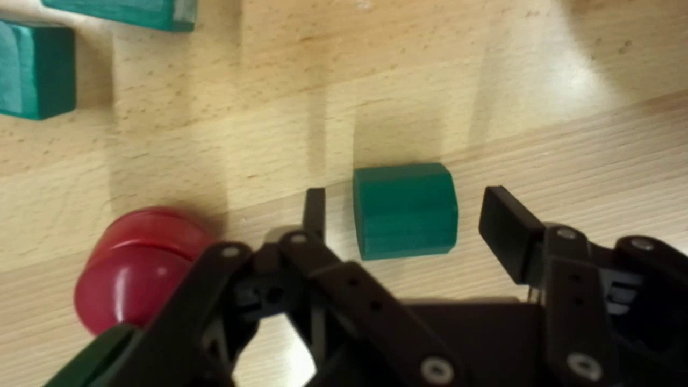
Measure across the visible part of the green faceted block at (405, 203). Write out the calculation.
Actual size ≈ 3.8 cm
Edge pixels: (402, 165), (410, 256)
Size in the image = √((410 − 402)² + (256 − 165)²) = 91 px
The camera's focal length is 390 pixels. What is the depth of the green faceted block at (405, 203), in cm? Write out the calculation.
Depth = focal length × actual size / size in the image = 390 × 3.8 / 91 = 16.3 cm
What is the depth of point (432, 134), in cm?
17.5
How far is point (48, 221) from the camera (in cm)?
18.0
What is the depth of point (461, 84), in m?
0.168
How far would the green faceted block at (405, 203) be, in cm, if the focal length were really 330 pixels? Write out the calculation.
Depth = focal length × actual size / size in the image = 330 × 3.8 / 91 = 13.8 cm
